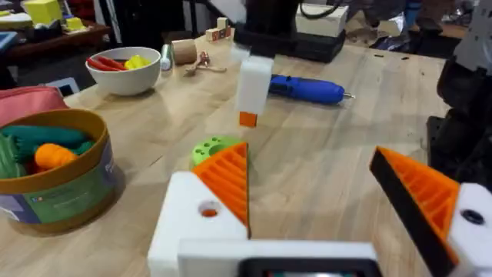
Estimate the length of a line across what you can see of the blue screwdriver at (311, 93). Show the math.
Physical span: about 4.7 cm
Edges: (310, 102), (313, 79)
Span in the image = sqrt((313 - 310)^2 + (102 - 79)^2) = 23 px
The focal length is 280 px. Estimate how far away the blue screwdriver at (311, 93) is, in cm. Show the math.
Distance from the camera = focal length * physical span / span in the image = 280 * 4.7 / 23 = 57.2 cm
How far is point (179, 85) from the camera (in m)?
0.66
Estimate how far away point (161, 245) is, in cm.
11.5
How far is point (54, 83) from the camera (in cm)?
136.0
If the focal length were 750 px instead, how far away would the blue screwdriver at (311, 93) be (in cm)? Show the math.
Distance from the camera = focal length * physical span / span in the image = 750 * 4.7 / 23 = 153.3 cm
